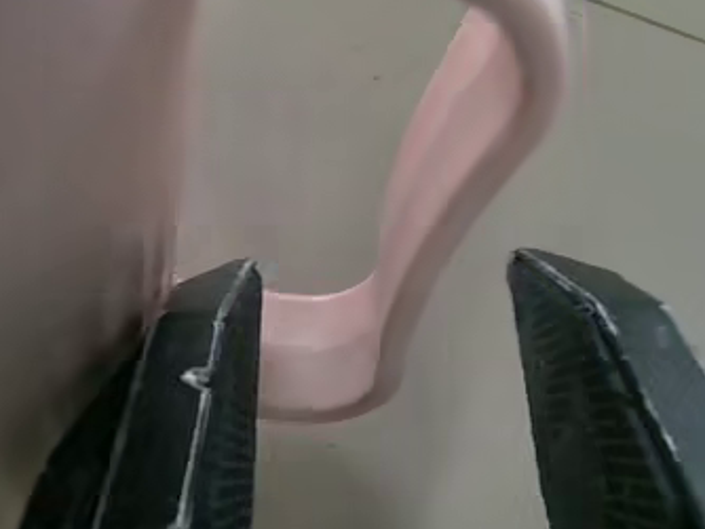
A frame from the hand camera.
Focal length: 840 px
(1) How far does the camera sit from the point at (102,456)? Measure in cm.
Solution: 6.2
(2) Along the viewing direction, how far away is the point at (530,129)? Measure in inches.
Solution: 2.5
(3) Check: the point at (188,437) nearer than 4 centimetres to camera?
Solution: No.
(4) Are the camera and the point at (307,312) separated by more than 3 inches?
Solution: Yes.
